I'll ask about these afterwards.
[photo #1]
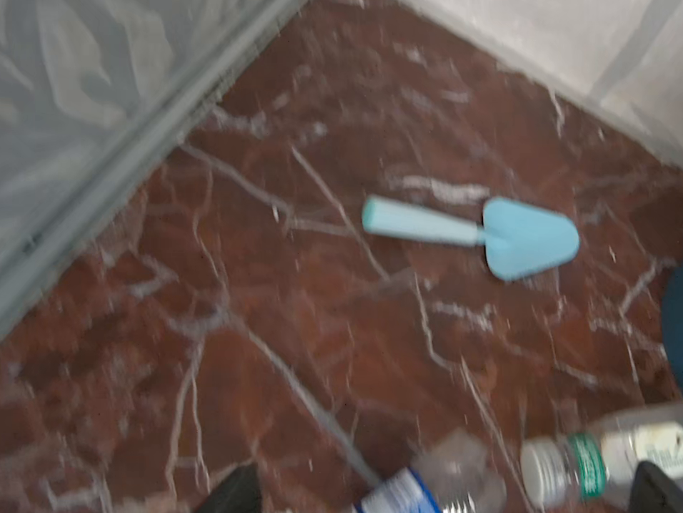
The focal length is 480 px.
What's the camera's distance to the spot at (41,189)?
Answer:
I'd say 0.432 m.
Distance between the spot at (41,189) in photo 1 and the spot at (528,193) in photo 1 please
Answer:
That's roughly 0.415 m.
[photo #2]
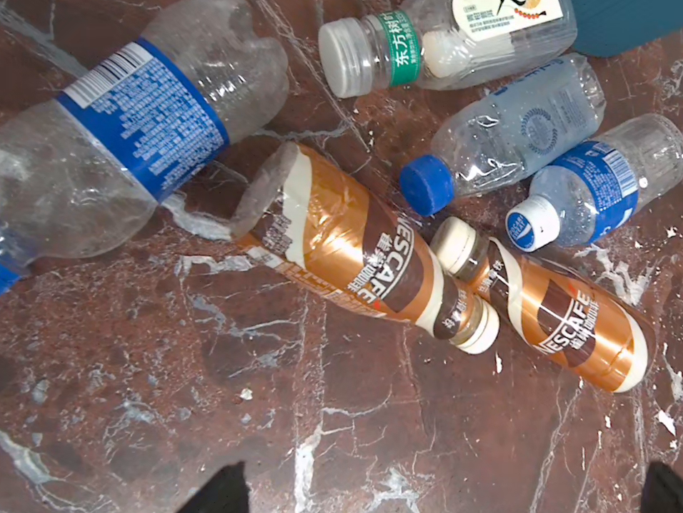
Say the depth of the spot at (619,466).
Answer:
Roughly 0.359 m from the viewpoint.
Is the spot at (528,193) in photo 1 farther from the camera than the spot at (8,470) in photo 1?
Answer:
Yes.
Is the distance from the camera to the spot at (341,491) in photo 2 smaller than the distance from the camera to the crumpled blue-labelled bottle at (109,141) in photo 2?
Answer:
No.
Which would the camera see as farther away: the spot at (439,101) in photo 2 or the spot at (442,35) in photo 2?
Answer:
The spot at (439,101) in photo 2 lies farther out.
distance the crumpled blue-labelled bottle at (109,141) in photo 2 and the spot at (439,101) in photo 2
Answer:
They're about 0.202 m apart.
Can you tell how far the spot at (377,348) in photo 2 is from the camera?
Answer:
About 0.302 m from the camera.
